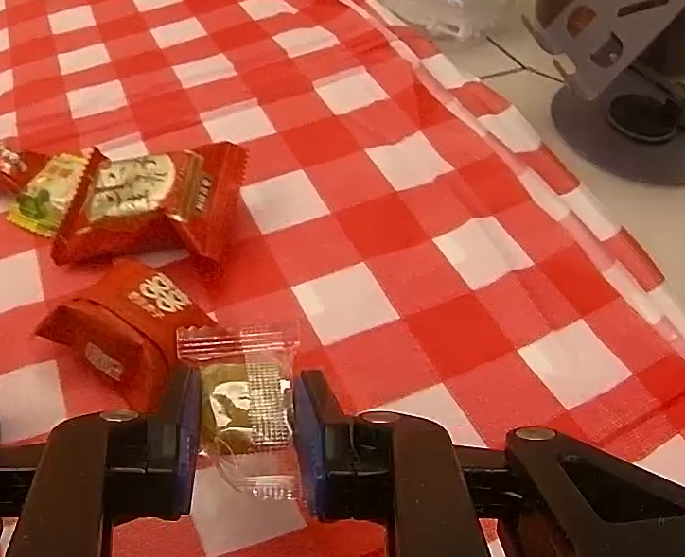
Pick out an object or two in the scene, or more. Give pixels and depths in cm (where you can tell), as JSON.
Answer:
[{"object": "clear-wrapped candy", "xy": [244, 400]}, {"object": "red packet", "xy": [126, 329], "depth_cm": 20.0}]

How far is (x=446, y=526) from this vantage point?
0.07 metres

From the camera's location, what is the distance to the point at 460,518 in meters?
0.07

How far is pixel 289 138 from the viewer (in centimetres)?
30.4

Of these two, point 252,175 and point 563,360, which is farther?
point 252,175

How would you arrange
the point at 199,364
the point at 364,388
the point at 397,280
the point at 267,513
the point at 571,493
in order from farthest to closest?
the point at 397,280
the point at 364,388
the point at 267,513
the point at 199,364
the point at 571,493

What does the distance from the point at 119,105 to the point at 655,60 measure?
0.919 feet

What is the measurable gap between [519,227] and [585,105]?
0.339ft

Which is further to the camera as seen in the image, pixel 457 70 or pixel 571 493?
pixel 457 70

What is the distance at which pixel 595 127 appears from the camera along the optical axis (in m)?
0.32

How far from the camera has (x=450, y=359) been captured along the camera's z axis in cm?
22.5

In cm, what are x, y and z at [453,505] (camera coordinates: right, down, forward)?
(1.3, 2.6, 7.7)

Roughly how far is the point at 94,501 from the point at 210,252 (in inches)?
6.75

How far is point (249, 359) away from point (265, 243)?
4.99 inches

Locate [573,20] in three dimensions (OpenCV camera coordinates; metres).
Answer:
(0.108, -0.114, 0.295)

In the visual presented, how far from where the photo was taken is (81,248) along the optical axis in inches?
9.76

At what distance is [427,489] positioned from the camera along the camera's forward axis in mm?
81

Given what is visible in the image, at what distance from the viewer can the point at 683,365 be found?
21.7 cm
